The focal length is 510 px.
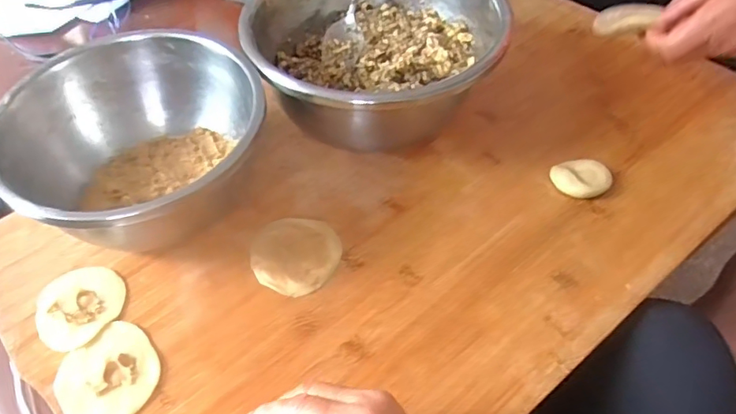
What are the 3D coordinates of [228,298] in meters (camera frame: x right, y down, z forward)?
(-0.120, 0.078, 0.418)

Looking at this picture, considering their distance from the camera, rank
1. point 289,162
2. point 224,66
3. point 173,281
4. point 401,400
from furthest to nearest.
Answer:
point 289,162
point 224,66
point 173,281
point 401,400

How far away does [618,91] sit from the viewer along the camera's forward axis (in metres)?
0.601

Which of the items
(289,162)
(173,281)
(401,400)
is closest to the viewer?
(401,400)

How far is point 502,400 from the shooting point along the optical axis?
0.377 m

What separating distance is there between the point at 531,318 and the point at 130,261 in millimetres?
347

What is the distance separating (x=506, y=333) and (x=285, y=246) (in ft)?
0.640

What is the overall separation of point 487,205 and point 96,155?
36.8cm

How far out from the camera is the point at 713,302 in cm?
71.3

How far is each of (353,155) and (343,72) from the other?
0.091 m

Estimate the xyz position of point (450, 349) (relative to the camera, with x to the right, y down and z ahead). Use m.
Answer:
(0.063, 0.112, 0.401)

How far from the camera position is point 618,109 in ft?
1.912

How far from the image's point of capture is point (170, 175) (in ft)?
1.583

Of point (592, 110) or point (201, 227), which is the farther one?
point (592, 110)

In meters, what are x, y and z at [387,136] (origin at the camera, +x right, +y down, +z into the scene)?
(0.016, -0.068, 0.520)

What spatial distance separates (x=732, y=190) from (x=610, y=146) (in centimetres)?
10.5

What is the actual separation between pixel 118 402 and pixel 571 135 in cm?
49.6

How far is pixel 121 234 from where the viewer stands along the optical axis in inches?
16.51

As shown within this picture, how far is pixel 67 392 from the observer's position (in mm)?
352

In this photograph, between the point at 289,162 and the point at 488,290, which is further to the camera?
the point at 289,162

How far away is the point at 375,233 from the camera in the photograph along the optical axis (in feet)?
1.534

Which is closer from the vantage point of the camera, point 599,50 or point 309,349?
point 309,349

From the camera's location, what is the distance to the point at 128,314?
1.319 feet
